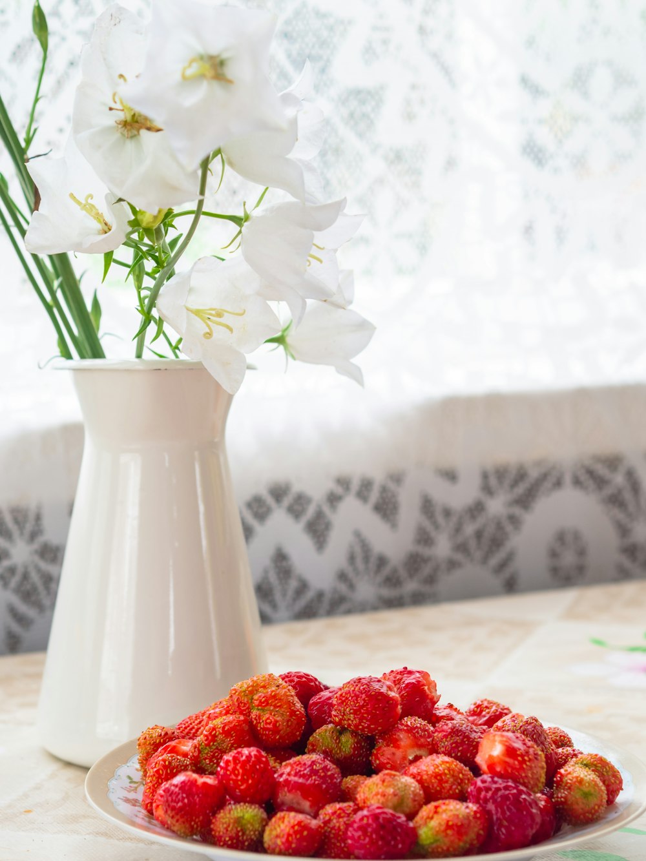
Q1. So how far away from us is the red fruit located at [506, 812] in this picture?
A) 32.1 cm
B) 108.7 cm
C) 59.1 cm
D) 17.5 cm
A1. C

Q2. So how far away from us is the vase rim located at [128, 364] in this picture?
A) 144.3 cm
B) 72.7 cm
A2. B

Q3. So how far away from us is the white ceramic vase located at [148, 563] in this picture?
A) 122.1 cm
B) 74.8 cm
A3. B

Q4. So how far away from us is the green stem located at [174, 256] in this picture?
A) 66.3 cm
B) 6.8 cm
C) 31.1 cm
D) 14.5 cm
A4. A

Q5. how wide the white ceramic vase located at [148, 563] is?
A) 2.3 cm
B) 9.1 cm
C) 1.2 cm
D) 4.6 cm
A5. B

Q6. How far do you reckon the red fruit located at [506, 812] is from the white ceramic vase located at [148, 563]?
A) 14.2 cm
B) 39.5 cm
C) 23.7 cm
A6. C

